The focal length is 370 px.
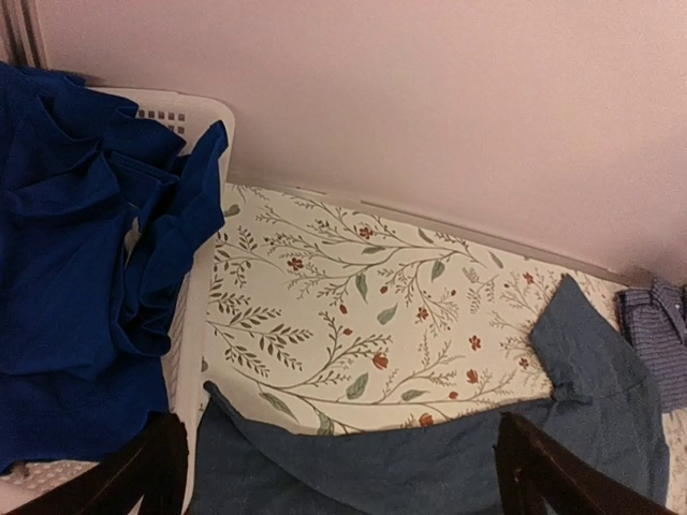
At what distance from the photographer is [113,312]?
0.216 meters

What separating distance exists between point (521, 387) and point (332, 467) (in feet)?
0.762

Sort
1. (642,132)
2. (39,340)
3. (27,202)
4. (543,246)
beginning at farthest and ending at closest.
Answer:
1. (543,246)
2. (642,132)
3. (27,202)
4. (39,340)

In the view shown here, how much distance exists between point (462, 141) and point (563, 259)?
291 millimetres

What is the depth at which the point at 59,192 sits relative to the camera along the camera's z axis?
26.4 centimetres

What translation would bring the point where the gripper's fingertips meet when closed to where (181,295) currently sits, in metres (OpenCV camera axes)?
(-0.107, -0.023, 0.136)

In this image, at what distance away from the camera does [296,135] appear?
0.366m

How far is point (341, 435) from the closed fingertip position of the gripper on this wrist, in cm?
22.5

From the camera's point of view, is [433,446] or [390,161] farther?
[390,161]

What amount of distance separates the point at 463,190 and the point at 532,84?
16.0 cm

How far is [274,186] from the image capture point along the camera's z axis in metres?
0.412

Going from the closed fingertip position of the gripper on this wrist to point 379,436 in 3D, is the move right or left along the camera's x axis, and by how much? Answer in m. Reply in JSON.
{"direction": "right", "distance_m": 0.035}

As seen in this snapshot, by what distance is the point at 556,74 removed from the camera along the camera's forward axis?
0.272 metres

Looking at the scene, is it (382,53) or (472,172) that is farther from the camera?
(472,172)

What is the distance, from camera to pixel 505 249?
0.467 meters

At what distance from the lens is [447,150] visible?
14.54 inches

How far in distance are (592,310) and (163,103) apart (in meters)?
0.607

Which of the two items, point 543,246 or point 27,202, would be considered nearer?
point 27,202

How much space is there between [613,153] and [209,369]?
1.592ft

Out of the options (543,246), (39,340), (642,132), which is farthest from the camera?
(543,246)

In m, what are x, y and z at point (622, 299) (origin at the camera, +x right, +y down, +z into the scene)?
(0.453, 0.076, 0.466)

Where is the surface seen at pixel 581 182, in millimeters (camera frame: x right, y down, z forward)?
(299, -87, 381)

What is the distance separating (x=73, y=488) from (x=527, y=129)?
0.415 metres

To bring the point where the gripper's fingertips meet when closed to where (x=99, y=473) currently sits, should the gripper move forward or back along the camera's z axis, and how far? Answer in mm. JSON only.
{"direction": "back", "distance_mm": 37}

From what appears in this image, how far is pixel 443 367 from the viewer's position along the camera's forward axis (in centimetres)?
35.2

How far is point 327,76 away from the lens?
306 mm

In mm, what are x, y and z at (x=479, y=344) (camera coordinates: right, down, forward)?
(154, 102, 377)
